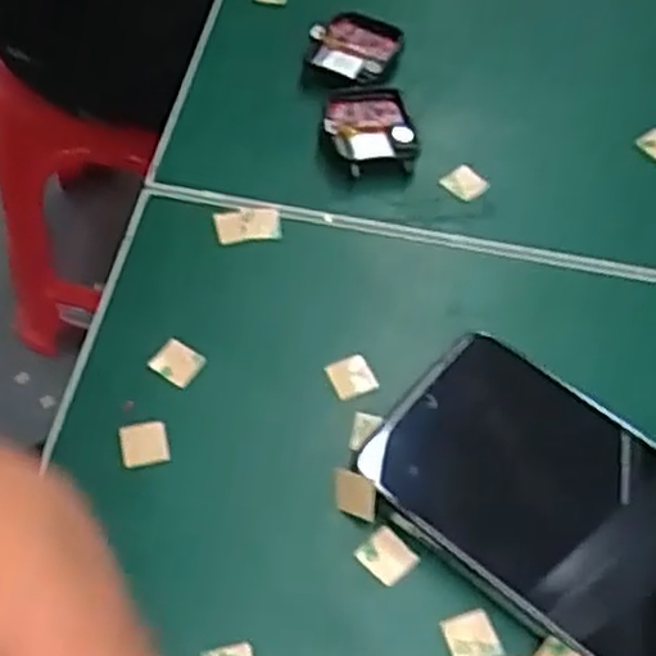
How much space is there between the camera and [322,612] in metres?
0.28

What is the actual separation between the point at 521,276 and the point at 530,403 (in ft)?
0.23

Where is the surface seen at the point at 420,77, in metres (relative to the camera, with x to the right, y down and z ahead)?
(0.044, -0.119, 0.437)

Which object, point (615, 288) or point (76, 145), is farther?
point (76, 145)

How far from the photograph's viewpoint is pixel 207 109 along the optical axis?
407 mm

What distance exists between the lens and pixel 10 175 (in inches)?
37.39

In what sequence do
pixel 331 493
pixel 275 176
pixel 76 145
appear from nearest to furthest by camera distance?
1. pixel 331 493
2. pixel 275 176
3. pixel 76 145

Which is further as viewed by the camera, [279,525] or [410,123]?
[410,123]

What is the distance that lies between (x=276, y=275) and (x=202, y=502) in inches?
3.99

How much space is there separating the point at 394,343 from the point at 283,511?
0.262ft

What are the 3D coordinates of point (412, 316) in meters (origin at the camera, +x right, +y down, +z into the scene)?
(0.032, -0.004, 0.348)

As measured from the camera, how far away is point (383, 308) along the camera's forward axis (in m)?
0.35

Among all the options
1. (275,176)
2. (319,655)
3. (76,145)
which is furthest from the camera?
(76,145)

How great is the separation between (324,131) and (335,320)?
0.09 metres

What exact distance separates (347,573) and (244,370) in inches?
3.38

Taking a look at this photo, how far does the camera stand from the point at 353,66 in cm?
41.2

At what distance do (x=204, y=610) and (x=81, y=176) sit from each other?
111.2 centimetres

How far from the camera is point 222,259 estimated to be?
1.185ft

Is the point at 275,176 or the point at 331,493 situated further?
the point at 275,176

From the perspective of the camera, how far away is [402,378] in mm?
328

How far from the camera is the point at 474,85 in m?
0.43

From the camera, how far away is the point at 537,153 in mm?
402

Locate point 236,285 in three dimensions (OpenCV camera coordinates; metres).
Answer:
(-0.036, -0.017, 0.353)
